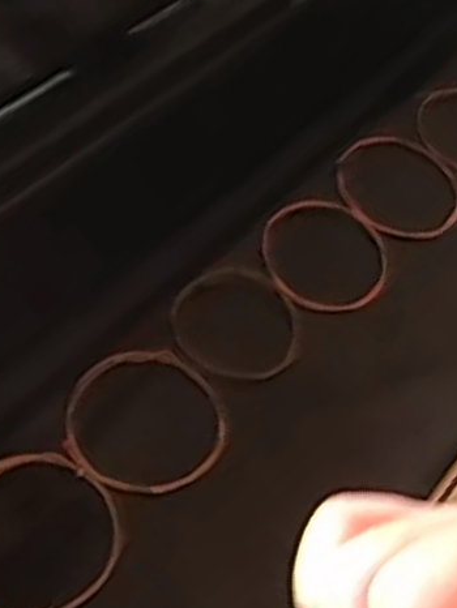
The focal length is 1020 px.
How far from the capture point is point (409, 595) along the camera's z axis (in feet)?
0.586

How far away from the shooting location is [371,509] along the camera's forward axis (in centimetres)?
22.5

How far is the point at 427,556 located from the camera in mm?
185

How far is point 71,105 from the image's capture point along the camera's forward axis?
769mm
